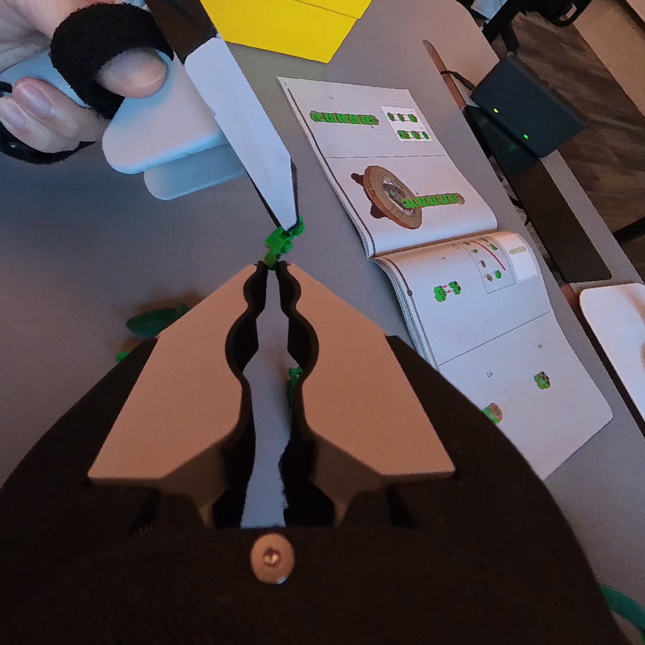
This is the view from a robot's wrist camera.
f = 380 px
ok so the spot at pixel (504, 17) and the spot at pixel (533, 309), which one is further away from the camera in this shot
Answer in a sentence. In terms of distance to the camera, between the spot at pixel (504, 17) and the spot at pixel (533, 309) the larger belongs to the spot at pixel (504, 17).
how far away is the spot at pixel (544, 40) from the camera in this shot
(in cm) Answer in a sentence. The range from the camera to the spot at pixel (544, 40) is 338.6cm.
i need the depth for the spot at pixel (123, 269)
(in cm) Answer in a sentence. The image puts the spot at pixel (123, 269) at a depth of 20.0cm.
